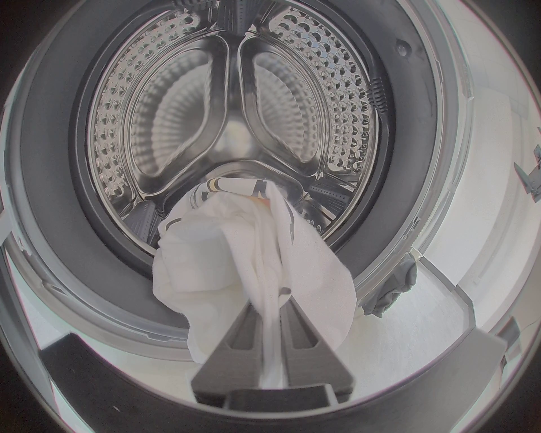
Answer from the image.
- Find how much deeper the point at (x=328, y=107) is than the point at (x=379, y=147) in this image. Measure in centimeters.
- 13.0 cm.
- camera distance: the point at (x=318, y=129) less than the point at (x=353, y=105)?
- No.
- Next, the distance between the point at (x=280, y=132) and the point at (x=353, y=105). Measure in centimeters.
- The distance is about 16.3 cm.
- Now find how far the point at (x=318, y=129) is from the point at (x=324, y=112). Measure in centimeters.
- Estimated: 4.6 cm.
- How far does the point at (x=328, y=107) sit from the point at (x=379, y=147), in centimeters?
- It comes to 20.9 cm.
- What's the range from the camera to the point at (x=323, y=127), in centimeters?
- It's roughly 31.3 cm from the lens.
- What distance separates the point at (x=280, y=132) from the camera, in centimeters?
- Estimated at 29.7 cm.
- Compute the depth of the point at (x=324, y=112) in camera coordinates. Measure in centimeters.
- It's 28.3 cm away.
